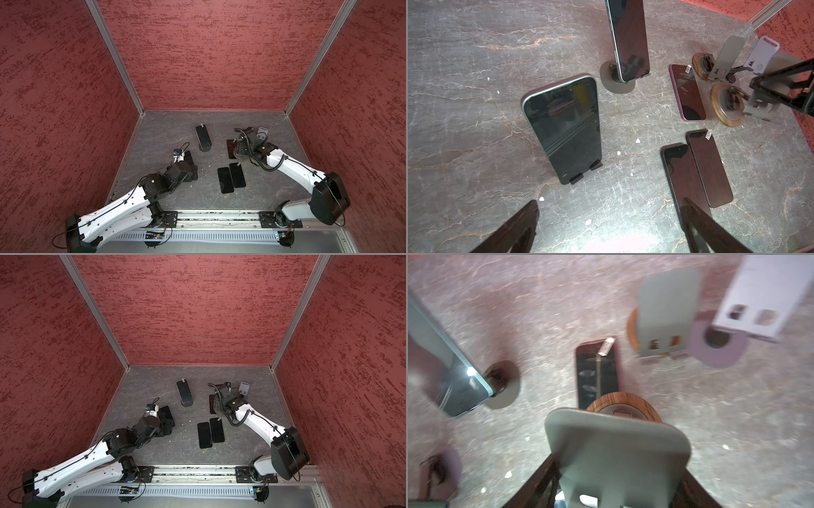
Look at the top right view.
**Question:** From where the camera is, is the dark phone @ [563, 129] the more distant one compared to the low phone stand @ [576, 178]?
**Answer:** no

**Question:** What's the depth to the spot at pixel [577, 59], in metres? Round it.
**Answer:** 0.31 metres

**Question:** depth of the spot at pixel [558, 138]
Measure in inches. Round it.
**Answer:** 6 inches

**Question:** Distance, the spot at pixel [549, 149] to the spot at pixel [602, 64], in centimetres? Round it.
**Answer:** 23 centimetres

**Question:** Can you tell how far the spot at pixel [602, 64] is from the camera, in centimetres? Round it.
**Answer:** 32 centimetres

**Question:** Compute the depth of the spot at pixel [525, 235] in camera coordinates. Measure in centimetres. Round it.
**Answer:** 8 centimetres

